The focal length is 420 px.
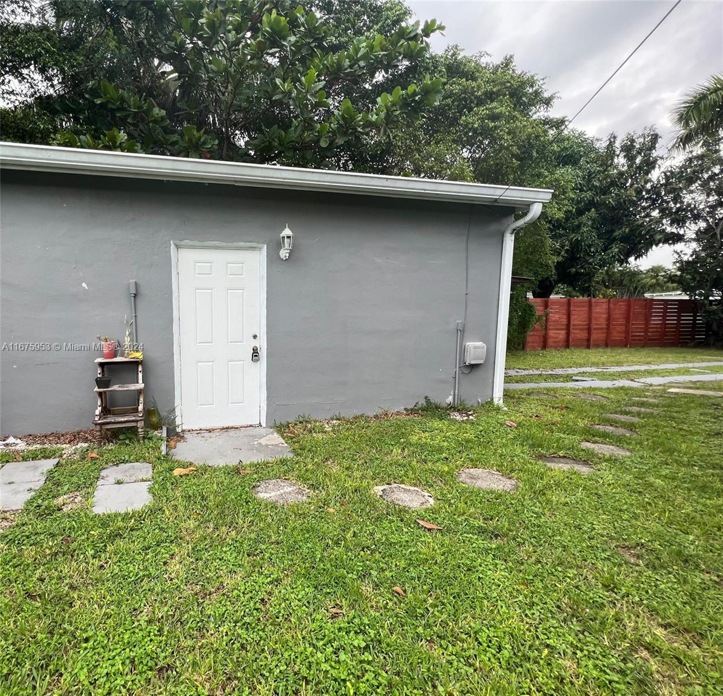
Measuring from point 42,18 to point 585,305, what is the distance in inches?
569

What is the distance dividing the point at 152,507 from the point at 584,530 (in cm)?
277

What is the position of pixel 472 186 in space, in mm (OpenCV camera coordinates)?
(1249, -1812, 4664)

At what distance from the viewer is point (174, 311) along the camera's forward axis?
4.20 meters

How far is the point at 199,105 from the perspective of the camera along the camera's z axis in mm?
7965

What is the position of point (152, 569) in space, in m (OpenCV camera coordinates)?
(-1.06, 1.13, 2.11)

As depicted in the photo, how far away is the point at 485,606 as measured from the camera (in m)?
1.91

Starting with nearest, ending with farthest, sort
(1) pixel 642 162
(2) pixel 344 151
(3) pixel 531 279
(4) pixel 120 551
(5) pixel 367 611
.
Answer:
1. (5) pixel 367 611
2. (4) pixel 120 551
3. (2) pixel 344 151
4. (3) pixel 531 279
5. (1) pixel 642 162

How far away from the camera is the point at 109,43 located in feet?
22.0

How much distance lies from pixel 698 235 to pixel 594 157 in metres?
4.52

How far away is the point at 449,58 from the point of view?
36.1ft

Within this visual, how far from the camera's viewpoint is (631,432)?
15.3ft

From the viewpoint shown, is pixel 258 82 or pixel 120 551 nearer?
pixel 120 551

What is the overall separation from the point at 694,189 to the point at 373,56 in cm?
1330

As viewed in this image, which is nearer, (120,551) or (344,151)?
(120,551)

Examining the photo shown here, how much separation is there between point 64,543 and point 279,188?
348 cm

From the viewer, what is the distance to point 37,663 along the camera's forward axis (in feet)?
5.12

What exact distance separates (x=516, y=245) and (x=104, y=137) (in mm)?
10016

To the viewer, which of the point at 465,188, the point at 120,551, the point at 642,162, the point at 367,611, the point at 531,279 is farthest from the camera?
the point at 642,162

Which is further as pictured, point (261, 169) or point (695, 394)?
point (695, 394)

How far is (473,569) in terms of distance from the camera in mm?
2172

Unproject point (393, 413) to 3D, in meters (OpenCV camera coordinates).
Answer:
(0.39, 0.80, 5.10)

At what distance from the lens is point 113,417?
3.80 m
